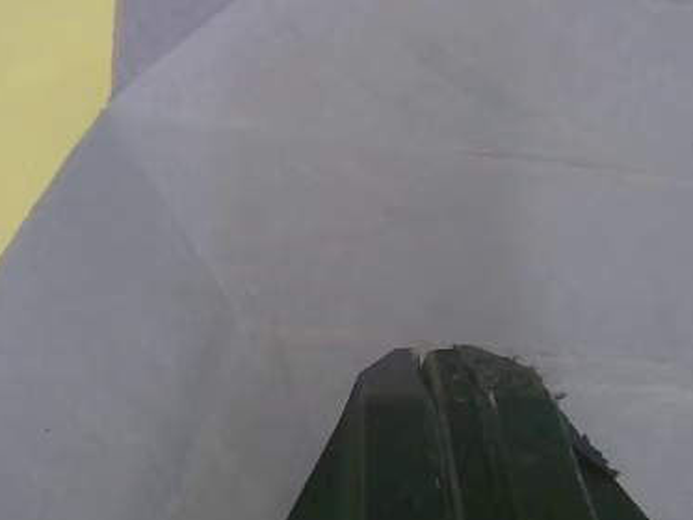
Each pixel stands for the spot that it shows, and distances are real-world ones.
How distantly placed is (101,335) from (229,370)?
18mm

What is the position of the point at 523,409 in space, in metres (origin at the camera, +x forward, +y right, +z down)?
(0.069, 0.017, 0.014)

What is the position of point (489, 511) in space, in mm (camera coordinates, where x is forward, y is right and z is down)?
(59, 12, 21)

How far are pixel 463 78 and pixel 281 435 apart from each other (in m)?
0.06

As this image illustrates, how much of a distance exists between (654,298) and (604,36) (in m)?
0.04

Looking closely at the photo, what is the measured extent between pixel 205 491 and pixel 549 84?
79 millimetres

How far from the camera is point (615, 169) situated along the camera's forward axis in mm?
110

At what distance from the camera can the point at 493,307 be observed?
103 mm

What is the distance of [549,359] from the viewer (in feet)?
0.32

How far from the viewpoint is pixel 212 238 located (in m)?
0.11

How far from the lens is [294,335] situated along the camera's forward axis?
4.01 inches

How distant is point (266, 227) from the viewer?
4.31 inches

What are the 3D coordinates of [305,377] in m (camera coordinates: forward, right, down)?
(0.098, -0.005, 0.016)

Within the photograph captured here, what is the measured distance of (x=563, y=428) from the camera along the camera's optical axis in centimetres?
6.8

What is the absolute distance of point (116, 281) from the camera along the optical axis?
104 mm

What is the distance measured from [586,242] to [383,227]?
0.03m

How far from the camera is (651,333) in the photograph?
99mm

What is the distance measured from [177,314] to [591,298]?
0.06 metres
